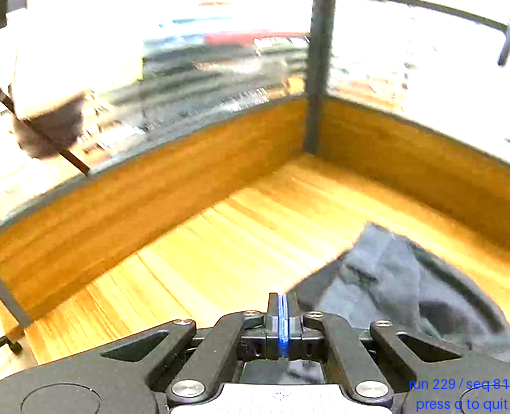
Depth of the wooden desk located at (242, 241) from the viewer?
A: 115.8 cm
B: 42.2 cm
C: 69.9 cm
B: 42.2 cm
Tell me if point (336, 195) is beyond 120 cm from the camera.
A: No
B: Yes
A: No
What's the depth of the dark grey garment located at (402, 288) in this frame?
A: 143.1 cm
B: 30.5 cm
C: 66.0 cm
B: 30.5 cm
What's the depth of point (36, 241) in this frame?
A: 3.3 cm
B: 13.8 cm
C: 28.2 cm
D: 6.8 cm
C: 28.2 cm
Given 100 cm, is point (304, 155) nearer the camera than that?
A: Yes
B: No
A: Yes
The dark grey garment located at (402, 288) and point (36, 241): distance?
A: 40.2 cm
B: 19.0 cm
A: 40.2 cm
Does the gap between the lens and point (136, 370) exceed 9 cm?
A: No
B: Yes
A: No
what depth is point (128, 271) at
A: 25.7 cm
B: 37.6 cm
B: 37.6 cm
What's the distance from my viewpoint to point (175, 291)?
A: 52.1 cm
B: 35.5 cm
B: 35.5 cm
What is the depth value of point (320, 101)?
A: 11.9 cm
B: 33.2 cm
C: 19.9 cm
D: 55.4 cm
D: 55.4 cm
